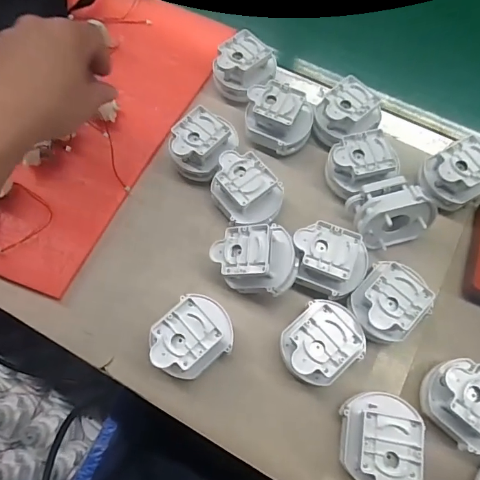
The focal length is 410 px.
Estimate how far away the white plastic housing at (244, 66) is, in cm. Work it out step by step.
Endpoints: (219, 92), (270, 47)
Real size ≈ 7.6 cm
Size in the image = sqrt((270 - 219)^2 + (92 - 47)^2) = 68 px
Depth = focal length * real size / size in the image = 410 * 7.6 / 68 = 45.8 cm
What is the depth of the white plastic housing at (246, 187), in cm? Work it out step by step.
Endpoints: (250, 150), (249, 224)
Real size ≈ 7.3 cm
Size in the image = sqrt((250 - 249)^2 + (224 - 150)^2) = 74 px
Depth = focal length * real size / size in the image = 410 * 7.3 / 74 = 40.4 cm
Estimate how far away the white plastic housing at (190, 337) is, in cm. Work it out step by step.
Endpoints: (221, 306), (158, 369)
Real size ≈ 7.7 cm
Size in the image = sqrt((221 - 158)^2 + (369 - 306)^2) = 89 px
Depth = focal length * real size / size in the image = 410 * 7.7 / 89 = 35.5 cm
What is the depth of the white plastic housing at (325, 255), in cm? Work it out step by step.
Endpoints: (329, 223), (329, 299)
Real size ≈ 7.0 cm
Size in the image = 299 - 223 = 76 px
Depth = focal length * real size / size in the image = 410 * 7.0 / 76 = 37.8 cm
